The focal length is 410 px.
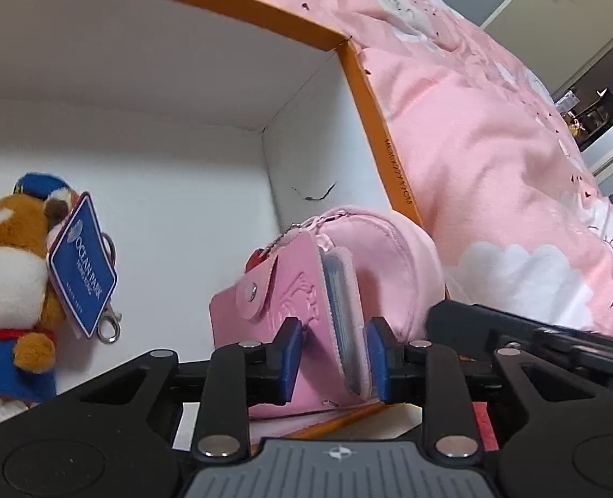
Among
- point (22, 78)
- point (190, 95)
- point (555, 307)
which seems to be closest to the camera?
point (22, 78)

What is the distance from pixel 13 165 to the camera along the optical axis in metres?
0.189

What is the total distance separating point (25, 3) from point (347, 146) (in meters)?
0.208

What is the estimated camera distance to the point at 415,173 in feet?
1.221

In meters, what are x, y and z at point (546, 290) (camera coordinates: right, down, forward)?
(0.200, 0.037, 0.297)

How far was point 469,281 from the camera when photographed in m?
0.314

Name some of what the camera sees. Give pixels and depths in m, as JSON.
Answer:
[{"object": "pink pouch", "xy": [392, 260], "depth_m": 0.170}, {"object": "pink card holder", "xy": [315, 348], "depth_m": 0.153}, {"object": "brown bear plush", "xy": [6, 271], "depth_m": 0.122}]

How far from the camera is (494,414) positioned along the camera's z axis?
0.081 meters

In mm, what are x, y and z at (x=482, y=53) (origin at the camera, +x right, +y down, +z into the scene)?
(509, -574, 1011)

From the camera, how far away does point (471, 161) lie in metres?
0.341

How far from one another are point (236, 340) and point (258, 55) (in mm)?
173

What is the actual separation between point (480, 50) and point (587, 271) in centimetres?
96.6

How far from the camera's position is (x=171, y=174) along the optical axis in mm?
257

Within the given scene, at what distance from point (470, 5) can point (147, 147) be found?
7.247 ft

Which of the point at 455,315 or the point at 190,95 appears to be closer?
the point at 455,315

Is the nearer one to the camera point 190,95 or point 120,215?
point 120,215

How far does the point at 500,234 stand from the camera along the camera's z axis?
31.2 centimetres

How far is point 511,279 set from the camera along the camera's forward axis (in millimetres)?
302
